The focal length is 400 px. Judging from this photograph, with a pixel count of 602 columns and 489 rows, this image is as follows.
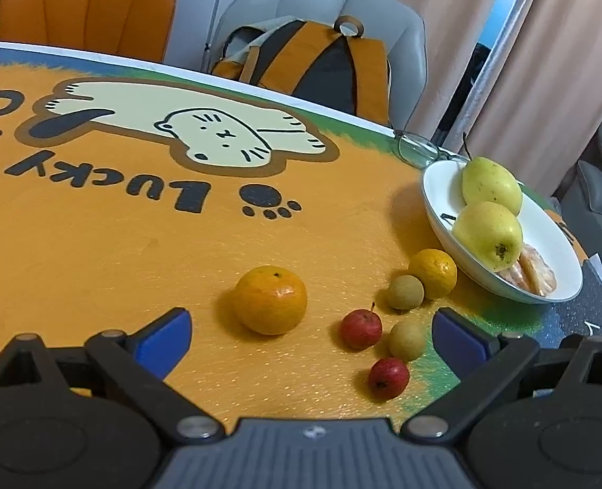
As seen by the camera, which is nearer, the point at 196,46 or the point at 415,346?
the point at 415,346

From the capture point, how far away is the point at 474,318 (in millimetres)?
302

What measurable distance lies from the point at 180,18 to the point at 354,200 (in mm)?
886

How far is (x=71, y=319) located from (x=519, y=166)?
2020mm

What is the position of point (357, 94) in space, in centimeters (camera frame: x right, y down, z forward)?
(10.7, -28.4, 70.1)

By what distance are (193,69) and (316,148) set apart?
791 millimetres

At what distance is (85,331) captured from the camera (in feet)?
0.650

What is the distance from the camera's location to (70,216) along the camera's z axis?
0.251 m

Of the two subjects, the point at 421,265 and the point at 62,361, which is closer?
the point at 62,361

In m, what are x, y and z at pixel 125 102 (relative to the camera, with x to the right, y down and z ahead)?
(-0.196, -0.154, 0.383)

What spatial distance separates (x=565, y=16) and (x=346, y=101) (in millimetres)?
1354

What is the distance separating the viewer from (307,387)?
220 mm

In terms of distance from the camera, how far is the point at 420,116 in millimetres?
1609

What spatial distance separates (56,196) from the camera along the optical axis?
0.851 feet

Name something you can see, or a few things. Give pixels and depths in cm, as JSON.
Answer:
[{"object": "white plate", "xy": [565, 260], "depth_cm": 36.1}]

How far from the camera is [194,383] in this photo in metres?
0.201

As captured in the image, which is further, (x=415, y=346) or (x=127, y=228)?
(x=127, y=228)

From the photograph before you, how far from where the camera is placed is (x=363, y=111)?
70.2cm
